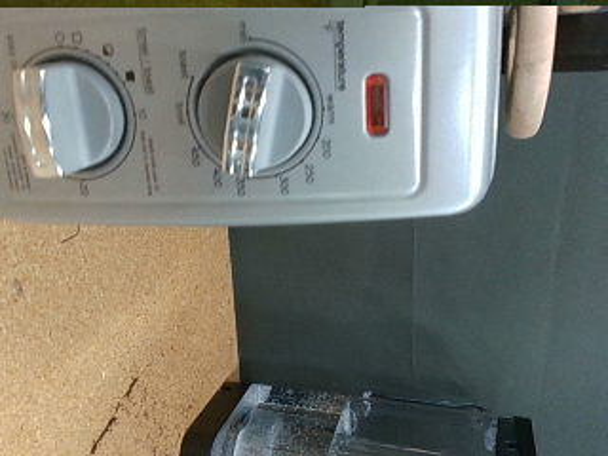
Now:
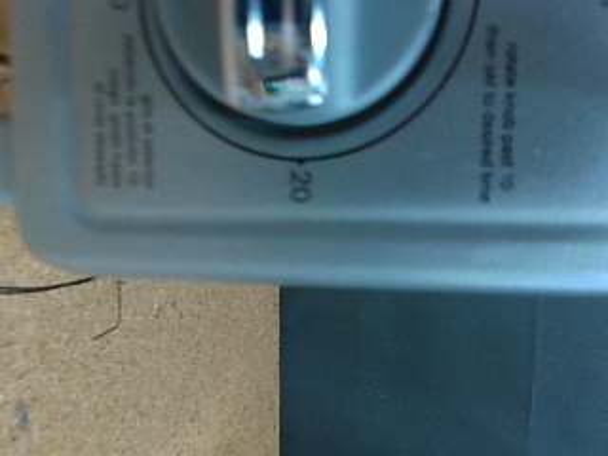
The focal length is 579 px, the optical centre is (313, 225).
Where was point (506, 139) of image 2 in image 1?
[152, 173]
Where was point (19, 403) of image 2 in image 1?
[16, 281]
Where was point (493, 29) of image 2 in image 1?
[142, 132]
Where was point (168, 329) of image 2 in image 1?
[119, 234]
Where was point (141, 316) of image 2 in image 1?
[95, 226]
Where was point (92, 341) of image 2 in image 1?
[60, 243]
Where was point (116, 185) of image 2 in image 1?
[17, 189]
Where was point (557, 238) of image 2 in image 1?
[174, 208]
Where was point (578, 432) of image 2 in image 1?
[446, 298]
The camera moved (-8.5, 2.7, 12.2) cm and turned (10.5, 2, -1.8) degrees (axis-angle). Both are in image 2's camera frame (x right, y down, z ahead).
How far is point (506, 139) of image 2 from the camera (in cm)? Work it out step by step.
In image 1: (152, 173)
Lens distortion: small
With the camera's turn undone = (152, 173) rotated by (-10.5, -2, 1.8) degrees = (130, 274)
Parallax in x = 130 - 506 = -376 px
Pixels from centre = 130 - 313 = -183 px
Depth = (focal length * move right - pixels from centre * move ahead) / parallax = (579 * (-8.5) - (-183) * 12.2) / (-376) = (-4921.5 - (-2232.6)) / (-376) = -2688.9 / (-376) = 7.2 cm
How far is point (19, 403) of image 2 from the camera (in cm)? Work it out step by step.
In image 1: (16, 281)
Lens distortion: small
With the camera's turn undone = (16, 281) rotated by (-10.5, -2, 1.8) degrees = (-24, 383)
Parallax in x = -24 - 19 = -43 px
Pixels from centre = -24 - 313 = -337 px
Depth = (focal length * move right - pixels from centre * move ahead) / parallax = (579 * (-8.5) - (-337) * 12.2) / (-43) = (-4921.5 - (-4111.4)) / (-43) = -810.1 / (-43) = 18.8 cm
